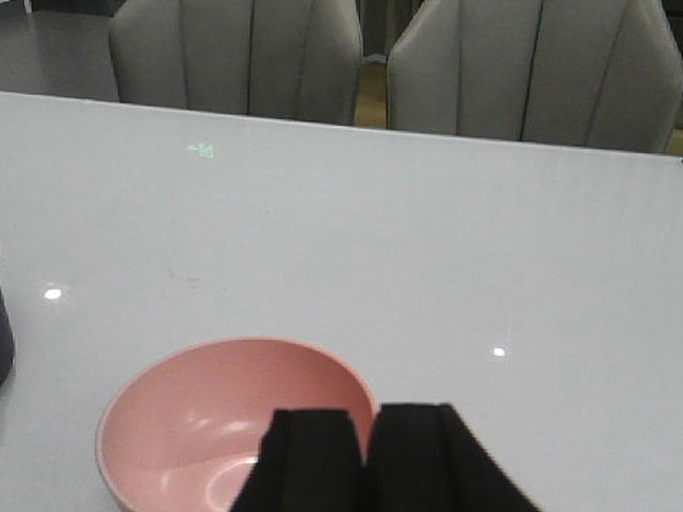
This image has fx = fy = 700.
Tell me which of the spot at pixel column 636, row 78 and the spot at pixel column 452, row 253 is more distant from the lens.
It would be the spot at pixel column 636, row 78.

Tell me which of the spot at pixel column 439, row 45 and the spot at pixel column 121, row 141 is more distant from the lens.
It would be the spot at pixel column 439, row 45.

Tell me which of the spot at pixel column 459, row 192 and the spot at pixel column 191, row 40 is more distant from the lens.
It would be the spot at pixel column 191, row 40.

